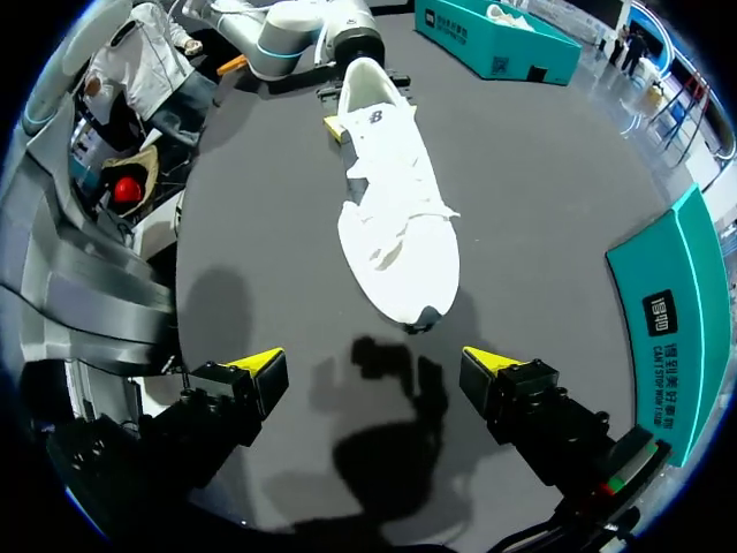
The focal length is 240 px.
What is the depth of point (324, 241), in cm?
27.6
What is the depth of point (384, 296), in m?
0.20
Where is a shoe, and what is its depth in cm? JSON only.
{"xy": [395, 229], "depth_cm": 19.6}
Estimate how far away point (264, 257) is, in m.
0.28
